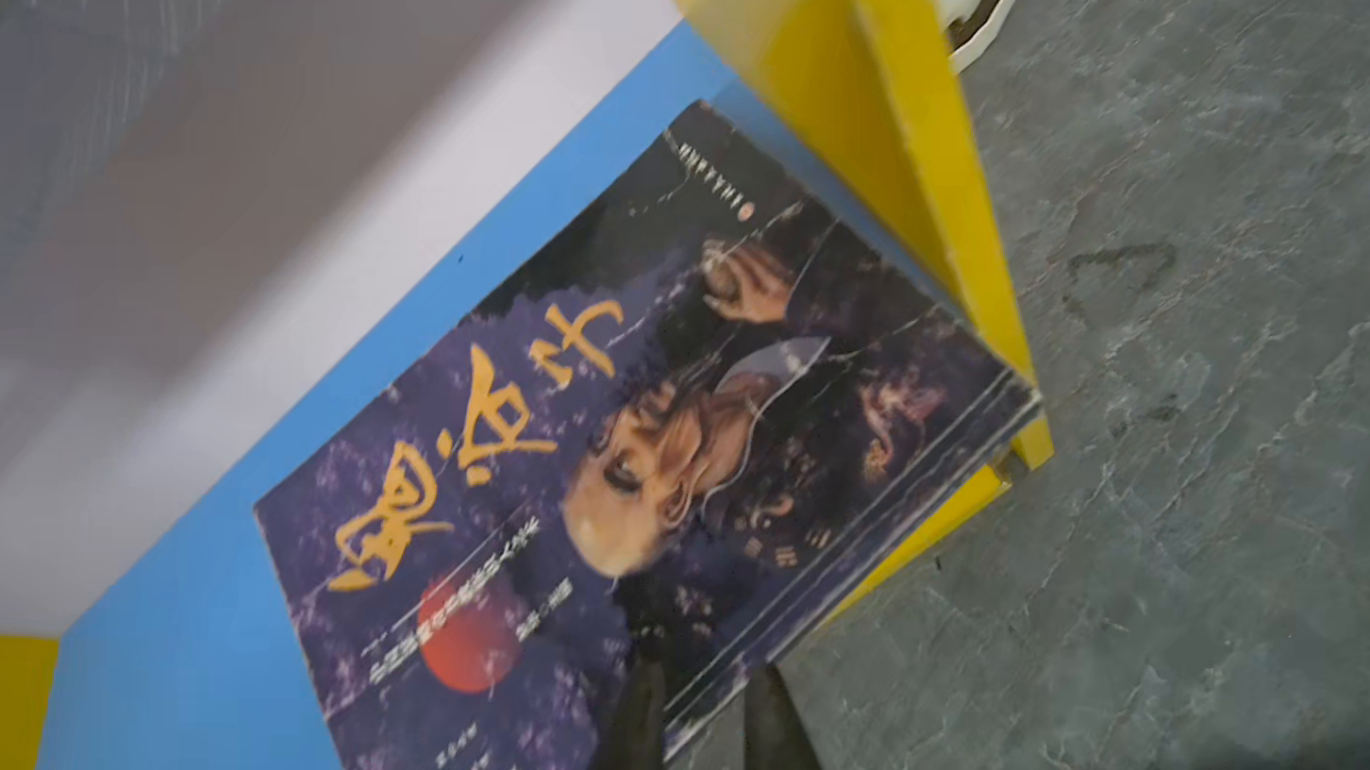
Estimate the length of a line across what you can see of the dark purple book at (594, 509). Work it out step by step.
Actual size ≈ 20.8 cm
Opposite edges: (337, 751), (873, 249)
Size in pixels = sqrt((873 - 337)^2 + (751 - 249)^2) = 734 px
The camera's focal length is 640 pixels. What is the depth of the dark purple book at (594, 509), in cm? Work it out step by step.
Depth = focal length * actual size / size in pixels = 640 * 20.8 / 734 = 18.1 cm
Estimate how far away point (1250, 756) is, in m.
0.21
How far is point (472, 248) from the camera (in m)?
0.30
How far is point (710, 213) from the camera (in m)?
0.20
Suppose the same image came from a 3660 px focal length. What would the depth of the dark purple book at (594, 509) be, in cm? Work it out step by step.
Depth = focal length * actual size / size in pixels = 3660 * 20.8 / 734 = 103.7 cm
